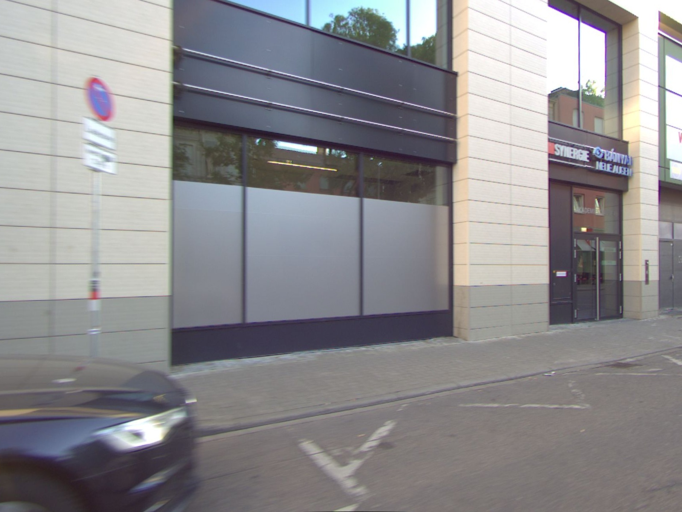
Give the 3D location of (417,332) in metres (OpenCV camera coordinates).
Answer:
(1.55, 1.49, 8.46)

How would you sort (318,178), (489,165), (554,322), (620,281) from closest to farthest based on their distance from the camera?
(489,165) < (554,322) < (620,281) < (318,178)

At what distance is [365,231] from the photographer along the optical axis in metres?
7.91

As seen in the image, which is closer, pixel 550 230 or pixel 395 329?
pixel 395 329

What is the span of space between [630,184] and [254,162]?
51.3ft

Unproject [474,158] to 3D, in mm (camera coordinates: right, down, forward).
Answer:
(2800, -1955, 8680)

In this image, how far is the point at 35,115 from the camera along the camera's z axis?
17.1ft

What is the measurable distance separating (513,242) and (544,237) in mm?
1047

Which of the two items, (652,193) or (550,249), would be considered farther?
(652,193)

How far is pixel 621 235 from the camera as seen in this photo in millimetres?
11958

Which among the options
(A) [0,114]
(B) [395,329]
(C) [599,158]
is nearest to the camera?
(A) [0,114]

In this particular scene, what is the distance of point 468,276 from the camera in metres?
8.57

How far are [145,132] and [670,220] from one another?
1652cm

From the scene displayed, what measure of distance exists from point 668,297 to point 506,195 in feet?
31.0

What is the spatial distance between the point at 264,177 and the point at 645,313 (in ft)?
50.9

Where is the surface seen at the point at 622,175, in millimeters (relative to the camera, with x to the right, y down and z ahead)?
(8228, -2266, 11914)

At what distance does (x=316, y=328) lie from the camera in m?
7.41

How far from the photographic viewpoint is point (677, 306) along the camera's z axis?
13.0 m

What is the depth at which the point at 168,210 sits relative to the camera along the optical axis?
6.24m

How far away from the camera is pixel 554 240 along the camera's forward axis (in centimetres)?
1060

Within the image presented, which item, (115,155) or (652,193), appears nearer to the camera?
(115,155)

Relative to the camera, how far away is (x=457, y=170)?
8690 millimetres

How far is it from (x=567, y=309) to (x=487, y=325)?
3565 mm
